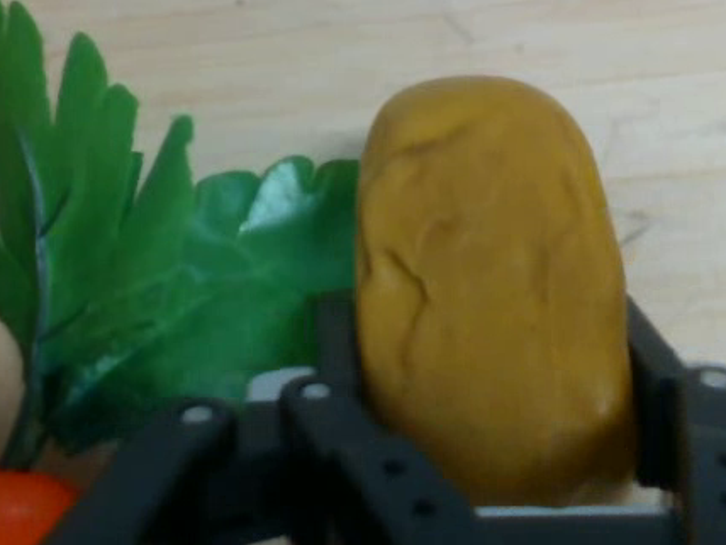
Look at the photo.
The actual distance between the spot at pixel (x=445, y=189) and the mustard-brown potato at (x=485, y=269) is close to 1.6cm.
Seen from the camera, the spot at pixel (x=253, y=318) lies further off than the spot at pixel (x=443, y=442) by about 5.4cm.
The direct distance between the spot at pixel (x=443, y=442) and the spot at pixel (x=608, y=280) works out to 3.7cm.
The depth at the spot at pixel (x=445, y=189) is 17.2cm.
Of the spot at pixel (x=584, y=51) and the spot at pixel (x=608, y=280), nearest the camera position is the spot at pixel (x=608, y=280).
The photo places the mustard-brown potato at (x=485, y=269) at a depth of 16.6cm.
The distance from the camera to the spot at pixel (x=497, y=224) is 16.9cm.
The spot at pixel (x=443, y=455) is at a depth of 15.9cm.
